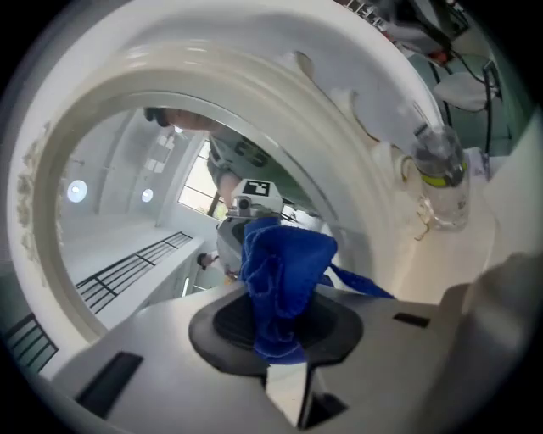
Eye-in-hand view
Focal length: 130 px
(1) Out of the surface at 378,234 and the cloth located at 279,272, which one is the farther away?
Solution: surface at 378,234
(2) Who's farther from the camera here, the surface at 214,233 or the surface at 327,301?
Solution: surface at 214,233
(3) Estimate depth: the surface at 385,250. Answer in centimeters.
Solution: 11.5
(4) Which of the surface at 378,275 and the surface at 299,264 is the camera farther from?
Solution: surface at 378,275
